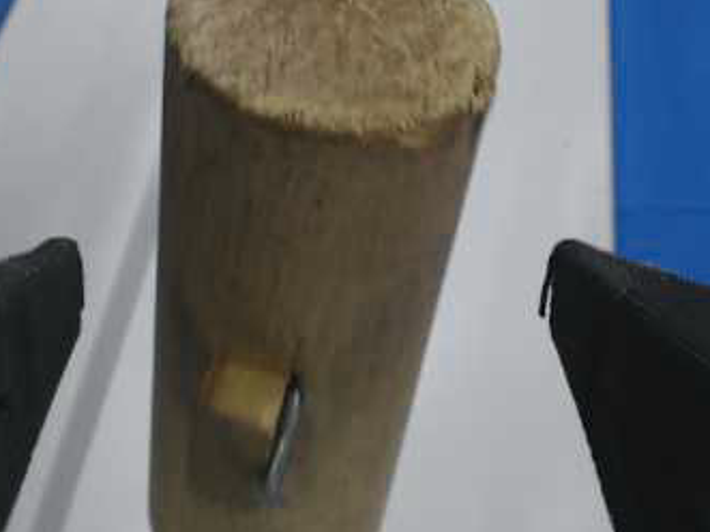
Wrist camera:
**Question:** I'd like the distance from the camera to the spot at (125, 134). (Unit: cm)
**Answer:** 46.6 cm

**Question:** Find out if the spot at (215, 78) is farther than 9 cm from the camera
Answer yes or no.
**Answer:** yes

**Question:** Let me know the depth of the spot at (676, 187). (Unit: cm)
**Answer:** 46.0 cm

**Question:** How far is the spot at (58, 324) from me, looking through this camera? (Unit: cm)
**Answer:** 15.9 cm

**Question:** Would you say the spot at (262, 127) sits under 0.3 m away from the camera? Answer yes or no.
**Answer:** yes

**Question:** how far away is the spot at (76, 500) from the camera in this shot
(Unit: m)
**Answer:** 0.344 m

